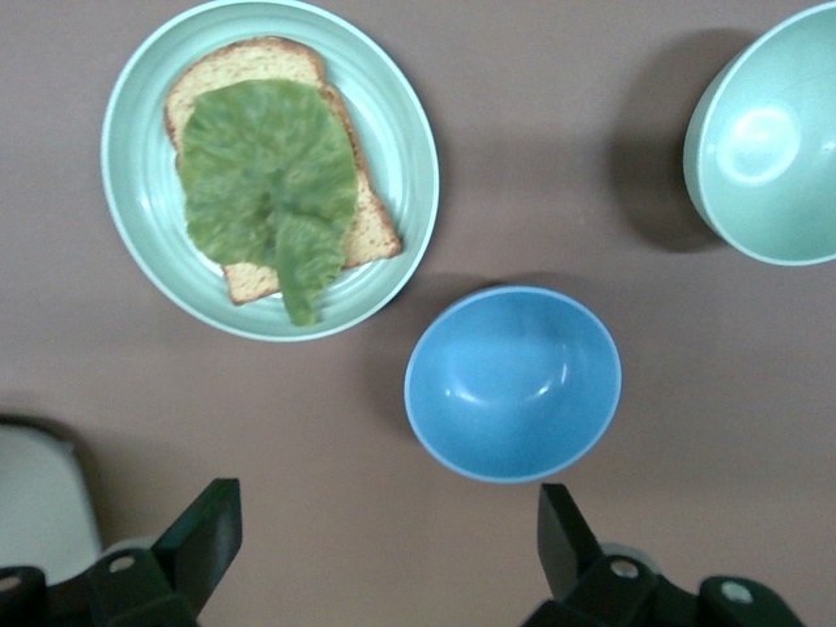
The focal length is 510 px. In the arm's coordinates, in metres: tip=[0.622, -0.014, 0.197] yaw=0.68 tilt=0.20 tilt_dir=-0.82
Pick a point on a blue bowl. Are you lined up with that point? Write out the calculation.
Blue bowl: pixel (512, 391)
Spot straight below the gripper: (402, 323)
Gap right in the picture ≈ 0.079 m
Gap up in the picture ≈ -0.052 m
Picture right, in the arm's axes = (cos(yaw), sin(yaw)) = (cos(0.68), sin(0.68)) = (0.778, 0.629)
Picture up, in the arm's axes = (-sin(yaw), cos(yaw)) = (-0.629, 0.778)
Move = gap right × picture right + gap up × picture up = 0.079 × (0.778, 0.629) + (-0.052) × (-0.629, 0.778) = (0.094, 0.009) m
New position = tip + move = (0.622, -0.014) + (0.094, 0.009) = (0.716, -0.005) m
Distance to move = √(0.094² + 0.009²) = 0.094 m
Lined up (within 0.02 m)? 0.094 ≥ 0.02, so no
